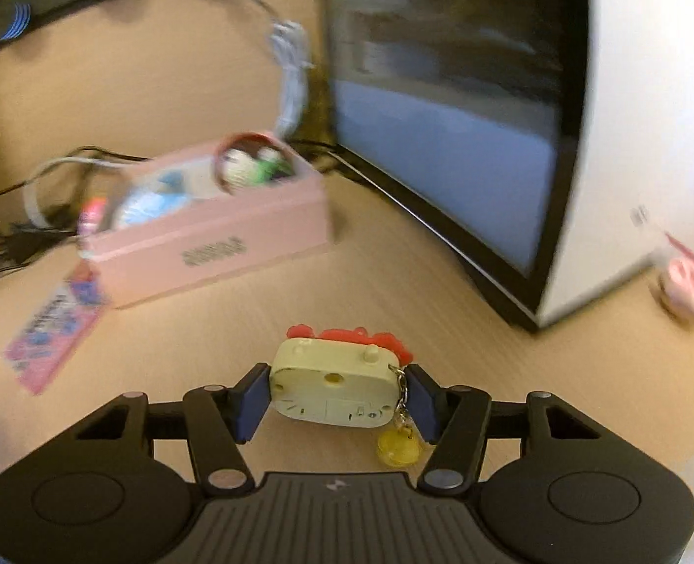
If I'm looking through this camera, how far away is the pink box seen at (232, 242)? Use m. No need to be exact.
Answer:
0.28m
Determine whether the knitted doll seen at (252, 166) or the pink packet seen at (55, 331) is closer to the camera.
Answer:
the pink packet
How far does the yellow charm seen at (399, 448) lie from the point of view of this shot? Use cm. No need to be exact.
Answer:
16cm
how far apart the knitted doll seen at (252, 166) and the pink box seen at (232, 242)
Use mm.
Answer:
114mm
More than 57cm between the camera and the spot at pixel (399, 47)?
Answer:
no
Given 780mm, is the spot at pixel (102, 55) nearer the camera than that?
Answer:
yes
